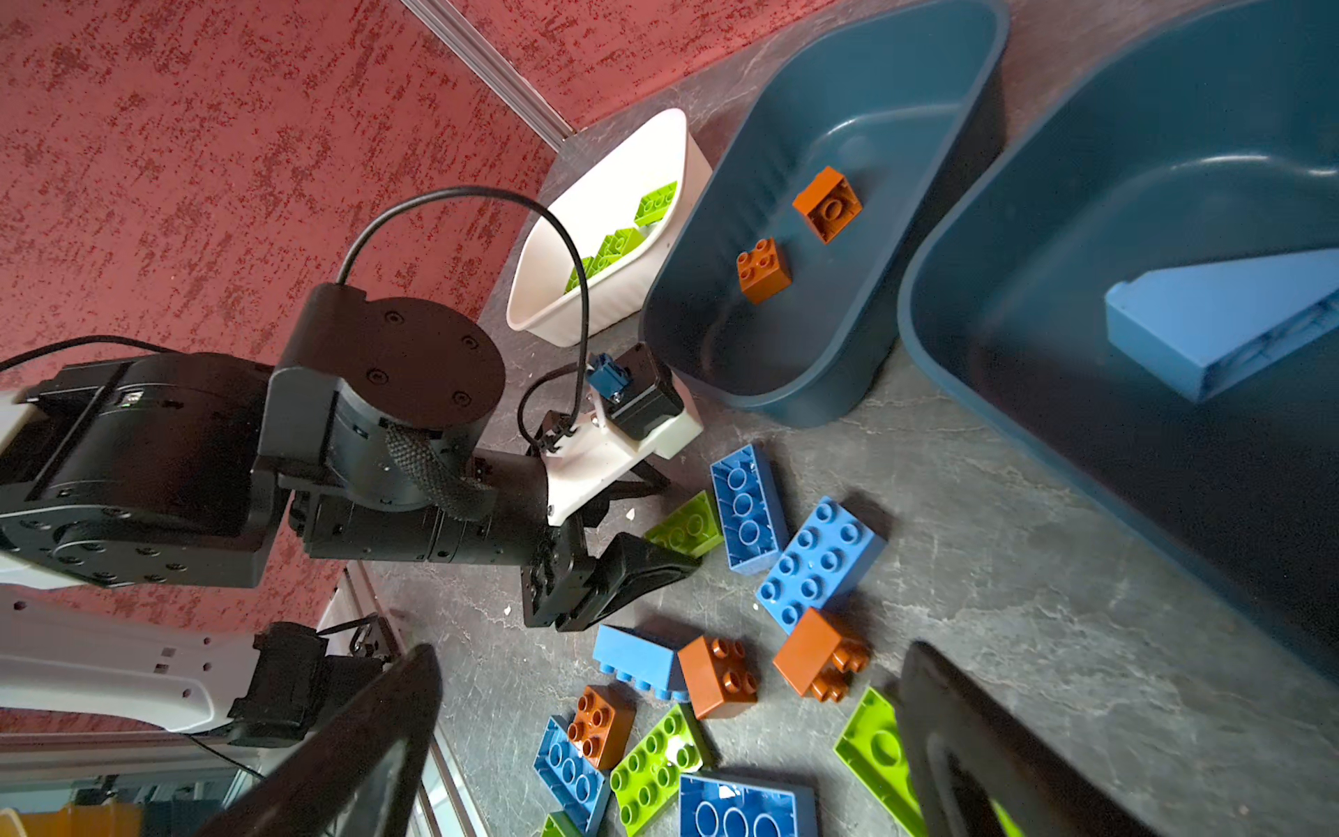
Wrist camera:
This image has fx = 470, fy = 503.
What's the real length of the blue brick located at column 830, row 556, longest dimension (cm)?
6.2

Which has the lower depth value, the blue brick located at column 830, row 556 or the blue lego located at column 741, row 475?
blue brick

